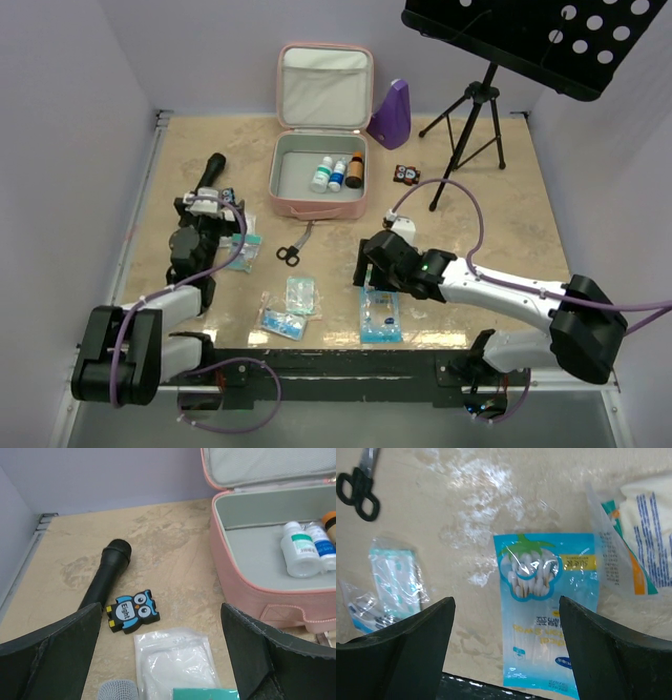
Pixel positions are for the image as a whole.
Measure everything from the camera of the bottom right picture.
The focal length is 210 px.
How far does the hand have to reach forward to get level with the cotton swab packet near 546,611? 0.8 inches
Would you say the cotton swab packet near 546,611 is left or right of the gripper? right
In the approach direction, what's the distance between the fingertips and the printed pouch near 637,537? 1.8 inches
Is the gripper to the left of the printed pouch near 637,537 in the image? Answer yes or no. yes
